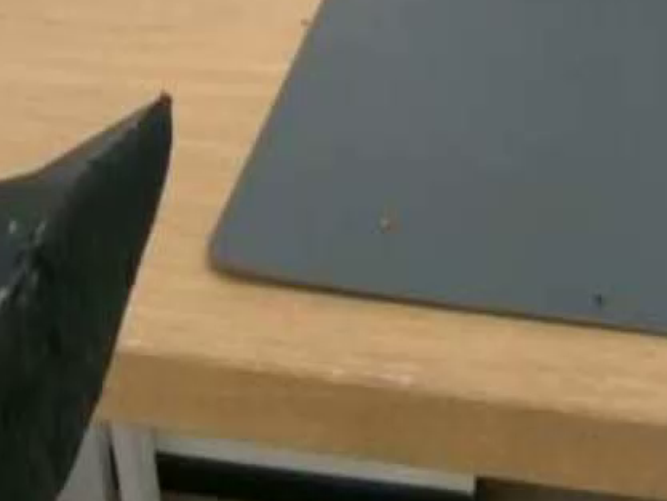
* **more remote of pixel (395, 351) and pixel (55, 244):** Pixel (395, 351).
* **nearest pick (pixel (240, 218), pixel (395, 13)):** Pixel (240, 218).
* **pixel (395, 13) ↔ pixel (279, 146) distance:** 0.124 m.
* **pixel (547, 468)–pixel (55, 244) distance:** 0.170 m.
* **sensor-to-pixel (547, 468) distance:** 0.229 m.
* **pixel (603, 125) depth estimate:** 0.315 m.
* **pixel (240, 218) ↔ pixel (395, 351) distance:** 0.071 m.
